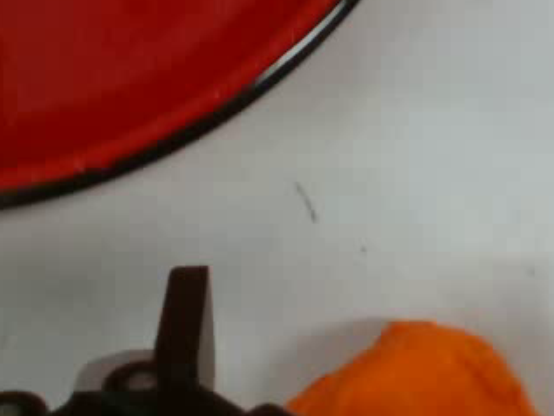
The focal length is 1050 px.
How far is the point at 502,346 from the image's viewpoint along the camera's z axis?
9.36 inches

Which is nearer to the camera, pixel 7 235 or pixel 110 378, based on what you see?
pixel 110 378

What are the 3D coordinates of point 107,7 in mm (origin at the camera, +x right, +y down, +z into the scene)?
(-41, -49, 255)

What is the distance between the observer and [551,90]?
24.8 centimetres

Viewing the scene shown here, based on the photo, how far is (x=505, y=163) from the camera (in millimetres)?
246

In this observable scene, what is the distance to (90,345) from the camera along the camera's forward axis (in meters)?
0.244

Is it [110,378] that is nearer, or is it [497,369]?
[110,378]

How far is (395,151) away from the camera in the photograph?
0.814 ft

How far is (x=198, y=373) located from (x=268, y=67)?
3.94 inches

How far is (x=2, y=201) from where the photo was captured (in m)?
0.228

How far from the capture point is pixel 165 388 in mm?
135

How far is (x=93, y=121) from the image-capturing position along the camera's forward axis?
243mm

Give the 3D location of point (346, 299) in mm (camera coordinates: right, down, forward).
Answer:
(16, 21, 242)

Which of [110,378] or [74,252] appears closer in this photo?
[110,378]

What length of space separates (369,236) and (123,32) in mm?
77

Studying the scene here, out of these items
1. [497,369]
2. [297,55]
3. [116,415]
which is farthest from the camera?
[297,55]

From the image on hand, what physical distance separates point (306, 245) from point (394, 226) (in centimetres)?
2.1

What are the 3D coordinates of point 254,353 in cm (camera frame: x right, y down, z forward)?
(-0.5, 3.3, 24.2)

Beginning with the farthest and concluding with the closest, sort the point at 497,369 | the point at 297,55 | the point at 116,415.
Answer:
the point at 297,55 > the point at 497,369 > the point at 116,415

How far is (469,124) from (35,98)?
0.338 ft

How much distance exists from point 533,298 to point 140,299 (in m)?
0.089

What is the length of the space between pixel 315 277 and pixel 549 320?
0.053m

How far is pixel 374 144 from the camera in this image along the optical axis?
0.249 meters
